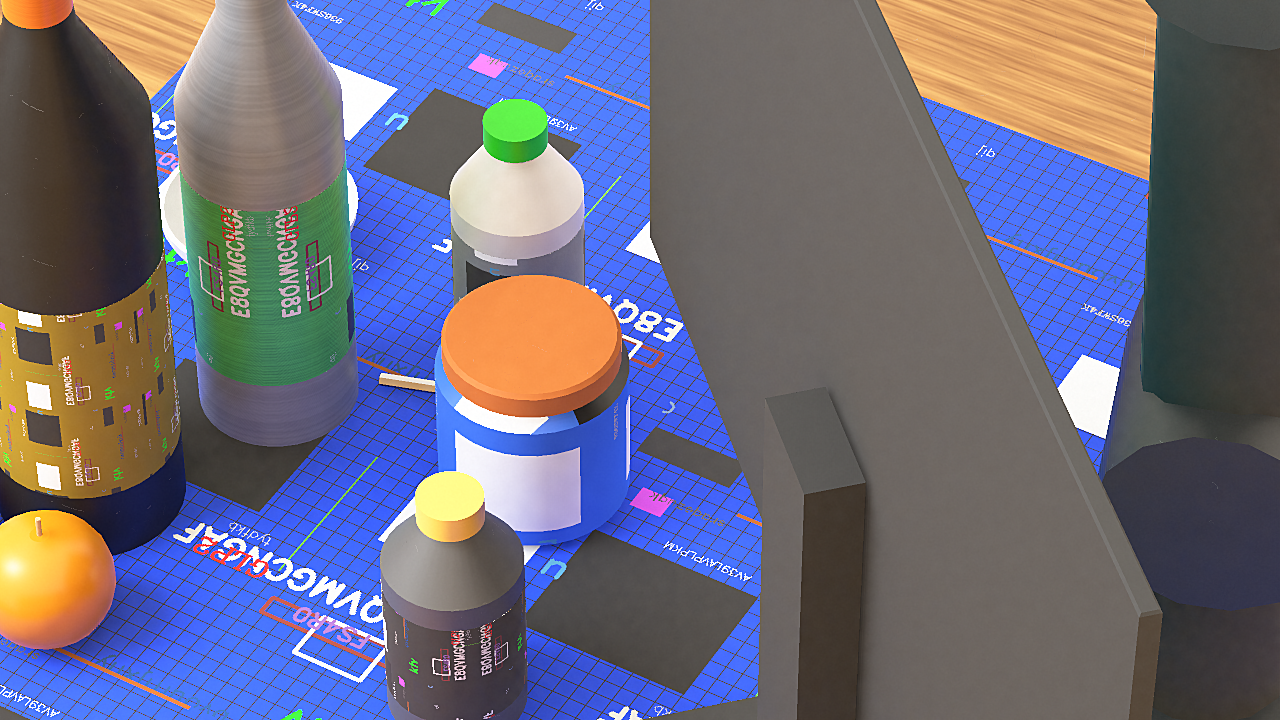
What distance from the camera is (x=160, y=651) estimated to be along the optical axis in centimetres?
222.7

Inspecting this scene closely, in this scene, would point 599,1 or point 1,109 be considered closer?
point 1,109

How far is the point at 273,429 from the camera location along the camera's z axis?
2.313m

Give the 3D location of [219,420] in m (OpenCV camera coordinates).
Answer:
(-0.199, 0.029, 2.323)

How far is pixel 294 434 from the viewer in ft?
7.600

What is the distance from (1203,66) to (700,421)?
1.621 ft

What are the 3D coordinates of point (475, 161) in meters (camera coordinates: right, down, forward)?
(-0.076, -0.092, 2.285)

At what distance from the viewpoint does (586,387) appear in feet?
7.257

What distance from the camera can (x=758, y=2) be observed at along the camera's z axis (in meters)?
1.949

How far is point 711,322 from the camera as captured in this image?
7.063 ft

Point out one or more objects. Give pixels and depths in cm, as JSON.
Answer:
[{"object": "bottle", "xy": [454, 608], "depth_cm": 212.4}]

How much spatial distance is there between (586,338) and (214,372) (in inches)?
7.45

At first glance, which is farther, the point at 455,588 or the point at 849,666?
the point at 455,588

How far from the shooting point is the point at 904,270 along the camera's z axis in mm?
1796

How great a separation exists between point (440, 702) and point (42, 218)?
27.5cm

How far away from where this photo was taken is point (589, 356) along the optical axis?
222.3 centimetres

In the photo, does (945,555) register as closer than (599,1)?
Yes

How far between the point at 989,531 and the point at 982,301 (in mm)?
94
